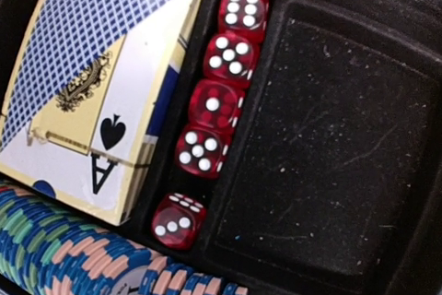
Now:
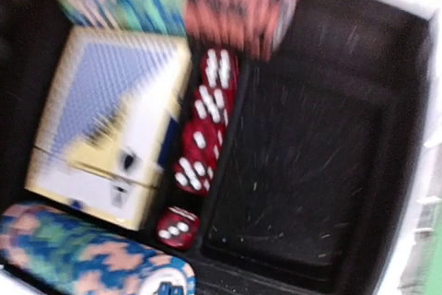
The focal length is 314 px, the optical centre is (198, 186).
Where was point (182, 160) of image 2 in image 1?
[187, 131]
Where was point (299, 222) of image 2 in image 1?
[336, 220]
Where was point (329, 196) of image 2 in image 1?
[375, 189]
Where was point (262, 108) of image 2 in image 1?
[297, 66]
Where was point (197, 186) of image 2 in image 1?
[205, 166]
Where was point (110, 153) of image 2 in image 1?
[89, 120]
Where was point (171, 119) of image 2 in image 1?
[174, 74]
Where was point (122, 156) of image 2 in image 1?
[104, 124]
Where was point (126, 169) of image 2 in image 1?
[108, 141]
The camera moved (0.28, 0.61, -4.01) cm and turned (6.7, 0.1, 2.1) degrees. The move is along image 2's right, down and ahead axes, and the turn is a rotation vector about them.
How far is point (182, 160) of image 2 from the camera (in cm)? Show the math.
In image 1: (187, 131)
Lens distortion: small
Without the rotation = (187, 131) rotated by (-6.7, -0.1, -2.1) degrees = (185, 169)
Disparity in y = 169 - 160 = 9 px, too small to triangulate
Depth by eye: about 14.6 cm
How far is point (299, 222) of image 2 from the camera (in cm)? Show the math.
In image 1: (336, 220)
Lens distortion: too large to triangulate
Depth by eye: about 15.0 cm
